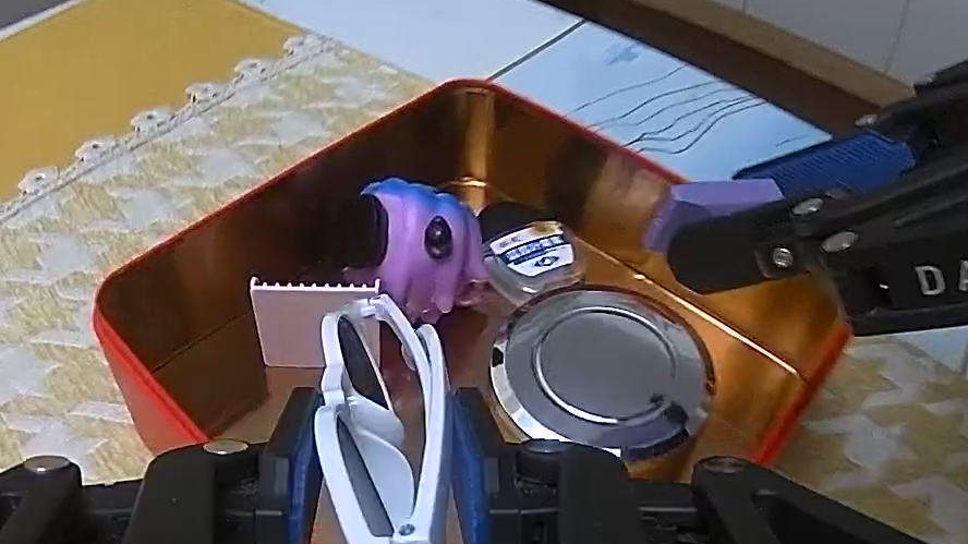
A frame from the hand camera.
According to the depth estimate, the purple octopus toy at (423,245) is 0.273 metres from the camera.
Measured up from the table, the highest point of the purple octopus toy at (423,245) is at 0.061 metres.
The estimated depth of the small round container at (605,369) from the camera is 0.254 metres.
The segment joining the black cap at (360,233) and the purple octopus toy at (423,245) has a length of 0.029 metres.
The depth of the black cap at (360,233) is 0.292 metres.
